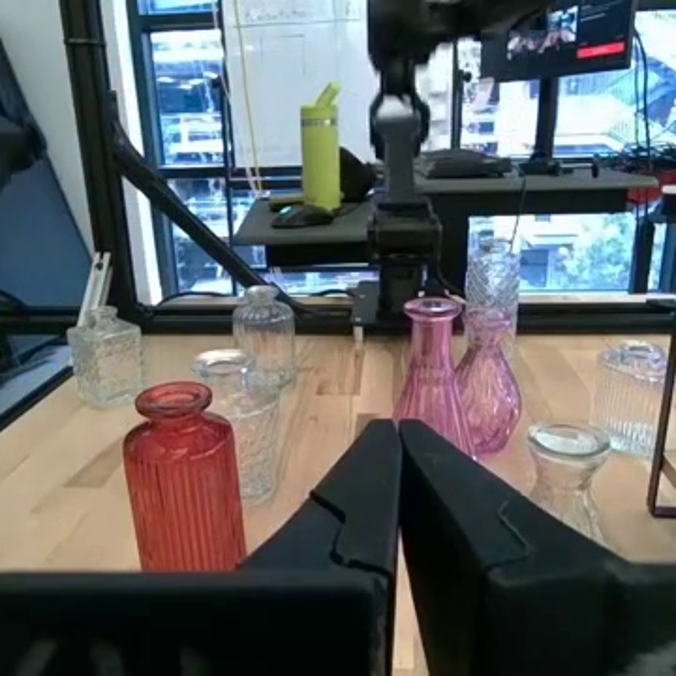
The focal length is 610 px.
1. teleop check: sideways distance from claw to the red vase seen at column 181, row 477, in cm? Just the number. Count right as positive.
-8.4
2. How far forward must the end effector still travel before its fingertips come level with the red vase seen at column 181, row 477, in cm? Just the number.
13.8
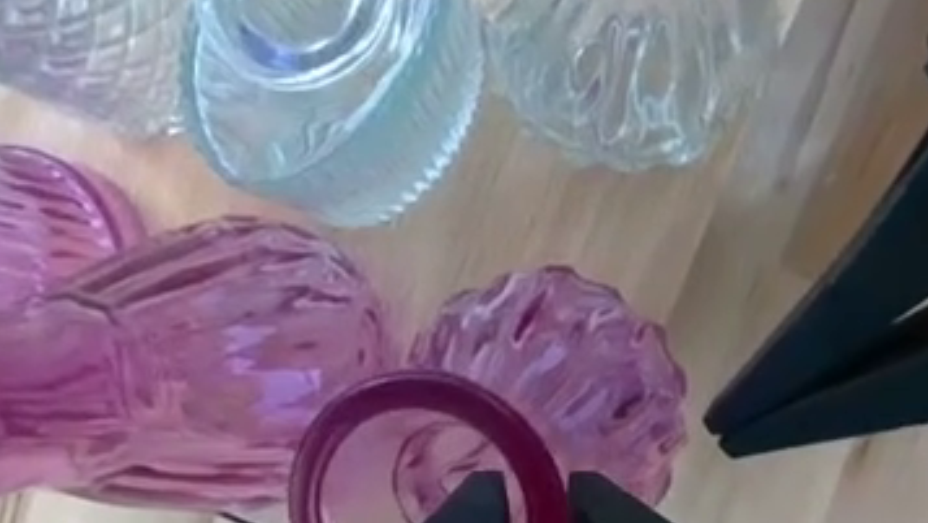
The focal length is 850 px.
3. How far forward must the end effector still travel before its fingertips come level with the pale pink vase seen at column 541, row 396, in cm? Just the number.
3.8
